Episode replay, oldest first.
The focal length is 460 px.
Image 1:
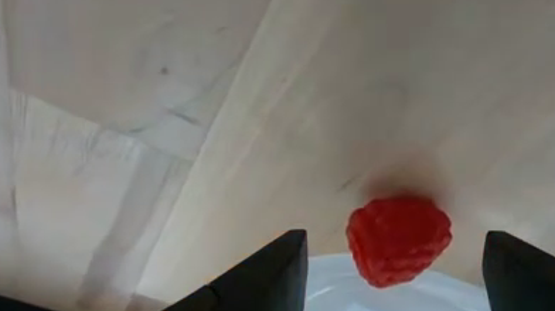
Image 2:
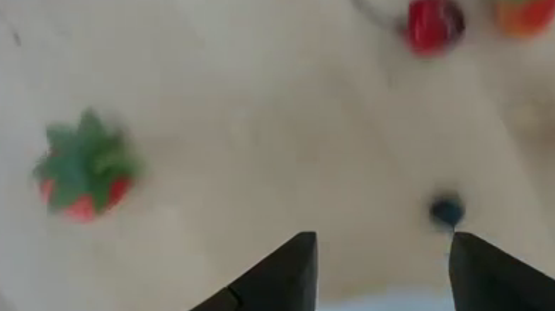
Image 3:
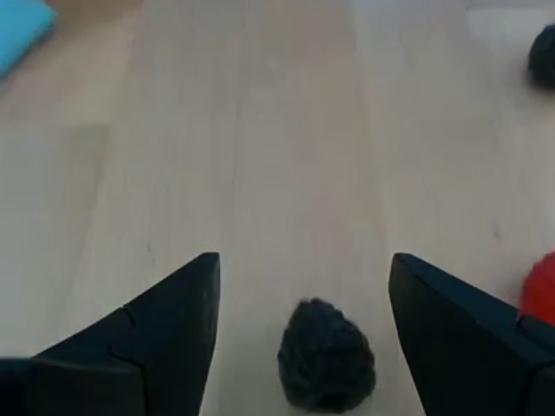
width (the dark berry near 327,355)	0.024 meters.
